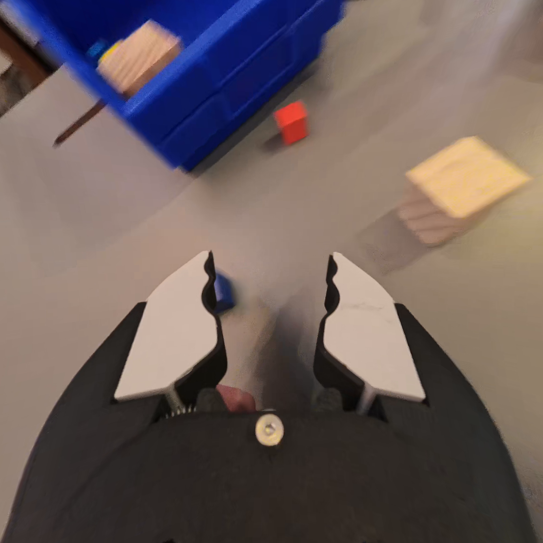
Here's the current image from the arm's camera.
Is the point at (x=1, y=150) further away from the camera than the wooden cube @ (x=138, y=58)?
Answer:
Yes.
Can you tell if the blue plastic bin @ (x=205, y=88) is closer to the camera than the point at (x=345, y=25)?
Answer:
Yes.
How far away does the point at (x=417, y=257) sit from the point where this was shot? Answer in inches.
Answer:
6.1 in.
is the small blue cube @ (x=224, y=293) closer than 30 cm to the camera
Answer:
Yes.
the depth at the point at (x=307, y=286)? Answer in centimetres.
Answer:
16.8 cm.
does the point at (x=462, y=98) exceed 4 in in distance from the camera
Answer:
Yes.
